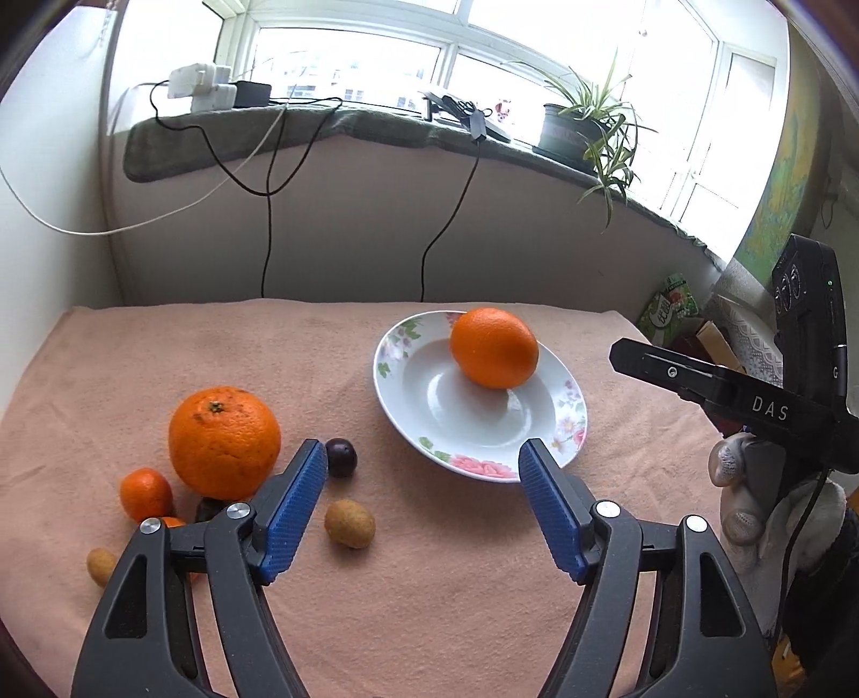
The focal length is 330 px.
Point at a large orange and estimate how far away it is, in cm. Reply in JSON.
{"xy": [494, 348], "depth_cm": 25.1}
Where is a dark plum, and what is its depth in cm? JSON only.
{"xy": [341, 457], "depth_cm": 19.6}
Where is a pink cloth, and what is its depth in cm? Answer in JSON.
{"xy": [430, 618], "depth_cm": 14.2}
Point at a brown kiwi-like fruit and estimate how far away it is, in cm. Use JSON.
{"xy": [349, 524], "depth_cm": 15.9}
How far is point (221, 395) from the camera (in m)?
0.165
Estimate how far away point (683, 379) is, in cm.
11.9
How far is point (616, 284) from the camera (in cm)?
67.4
